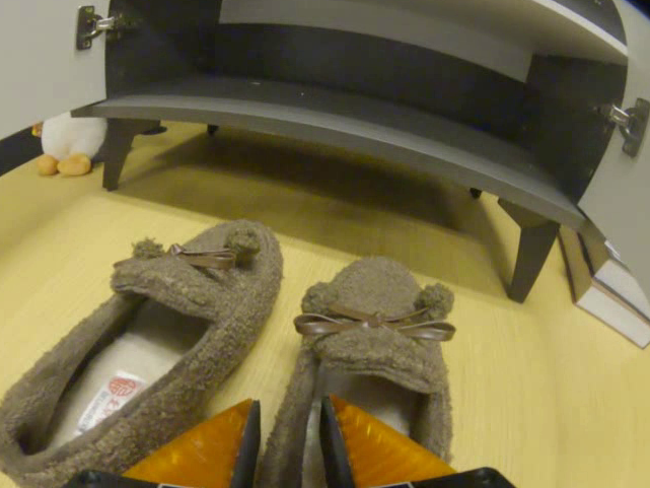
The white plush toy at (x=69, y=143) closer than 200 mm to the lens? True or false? false
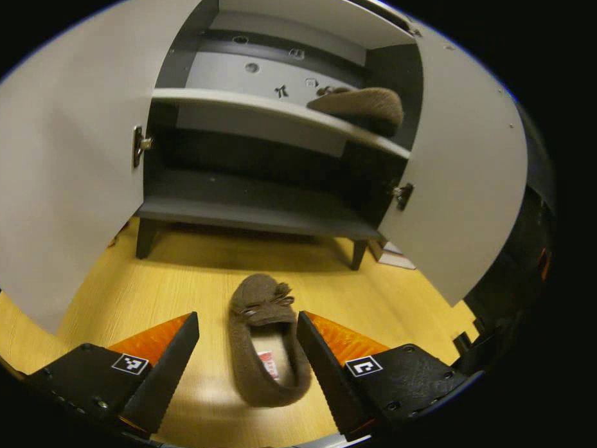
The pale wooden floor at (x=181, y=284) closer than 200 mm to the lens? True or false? false
